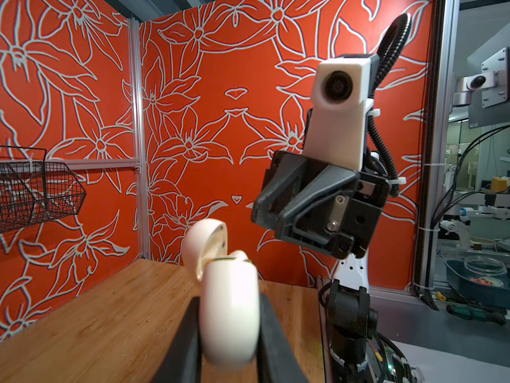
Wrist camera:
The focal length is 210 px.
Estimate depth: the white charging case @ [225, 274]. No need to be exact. Depth: 3 inches.
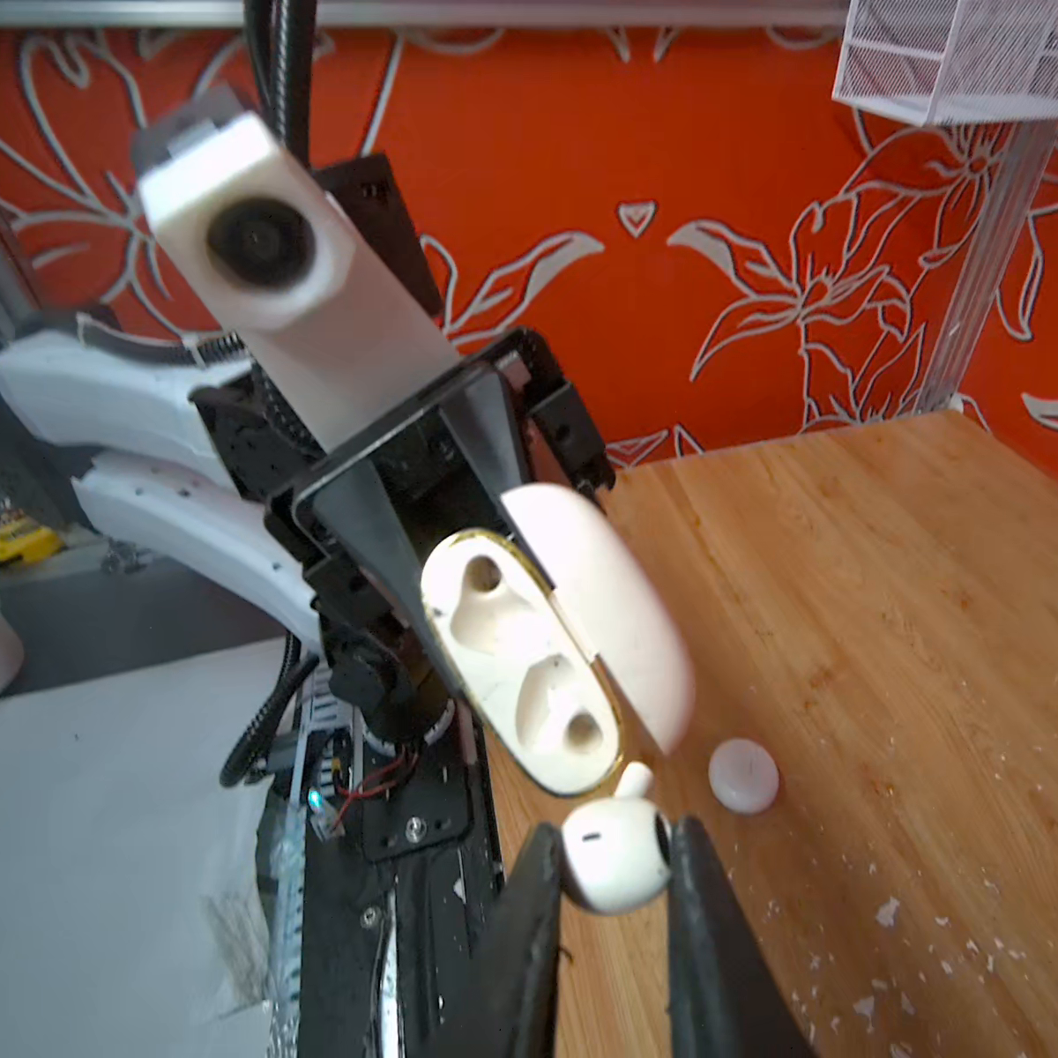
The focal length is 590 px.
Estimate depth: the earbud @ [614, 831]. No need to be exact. Depth: 3 inches.
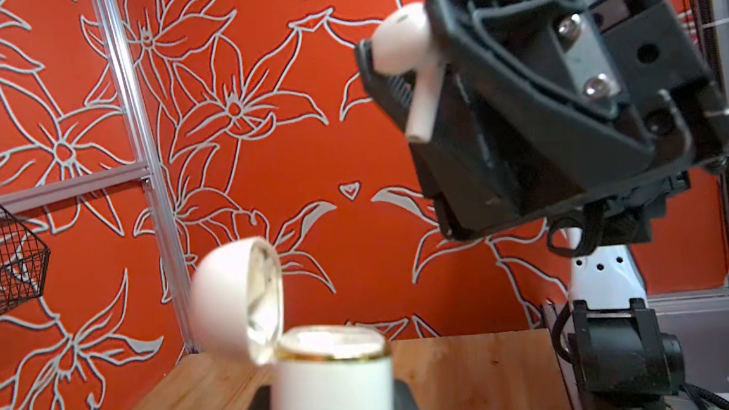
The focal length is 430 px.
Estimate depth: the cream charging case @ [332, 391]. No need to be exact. Depth: 3 inches.
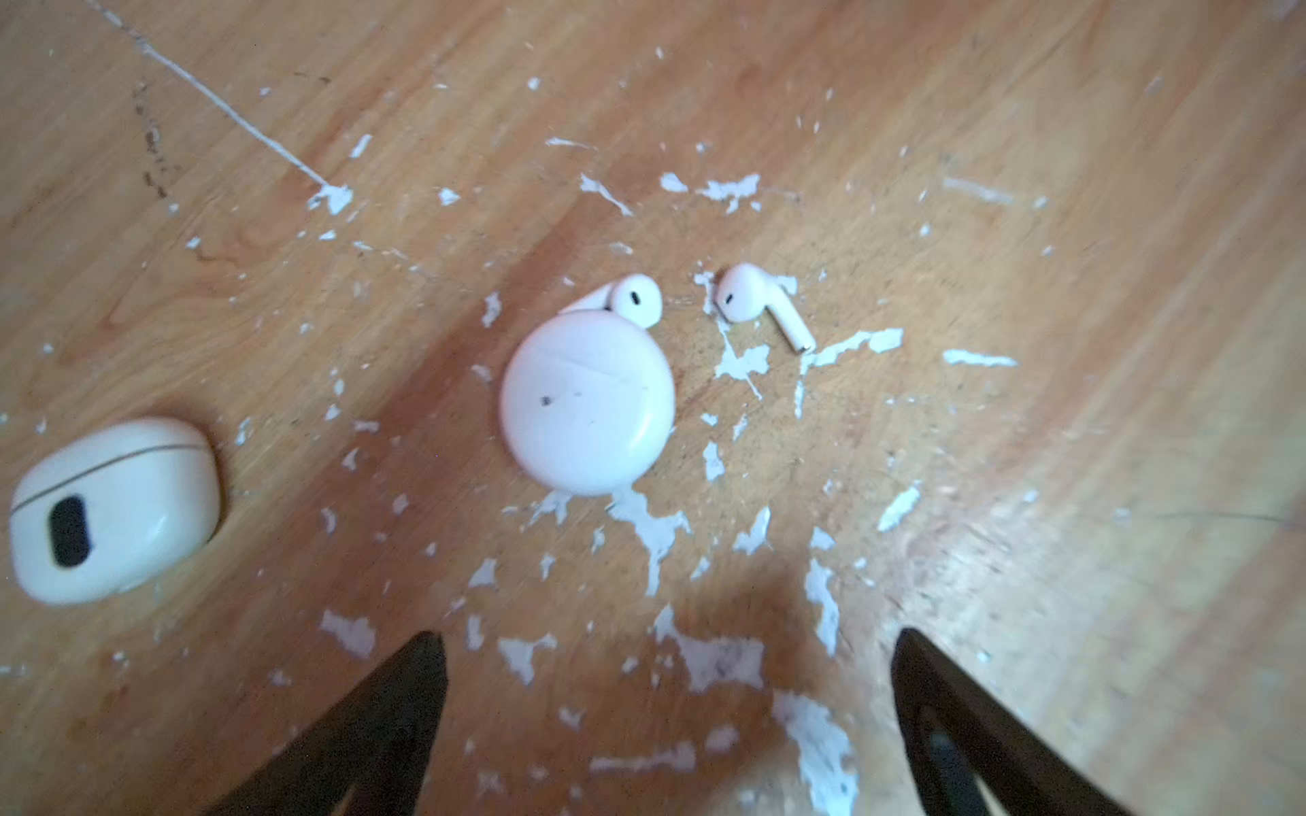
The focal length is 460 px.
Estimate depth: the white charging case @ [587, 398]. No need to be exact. Depth: 5 inches.
